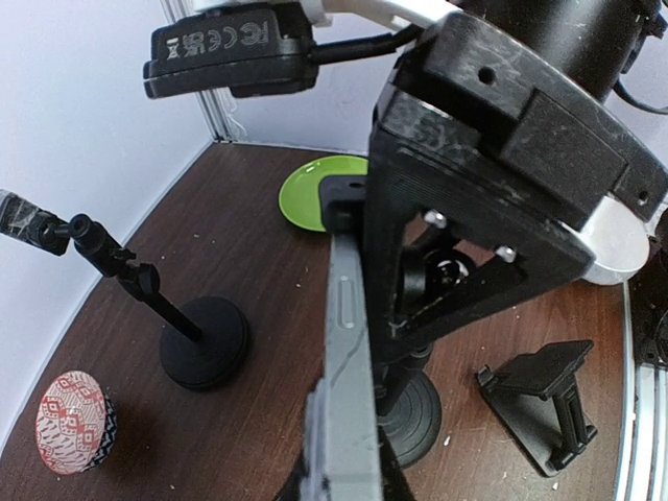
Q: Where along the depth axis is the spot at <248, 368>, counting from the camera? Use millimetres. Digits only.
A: 349
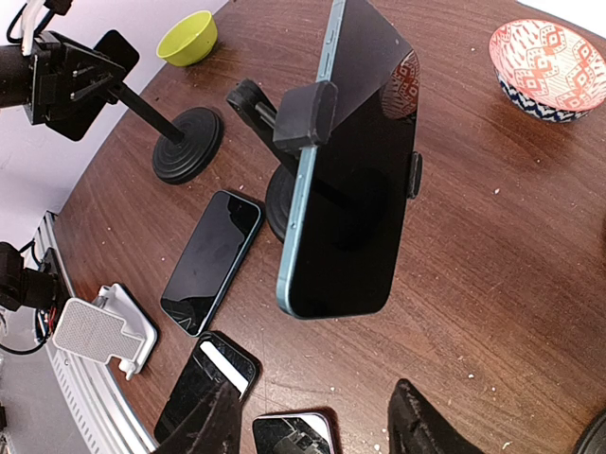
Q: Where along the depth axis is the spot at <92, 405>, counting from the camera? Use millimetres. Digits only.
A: 316
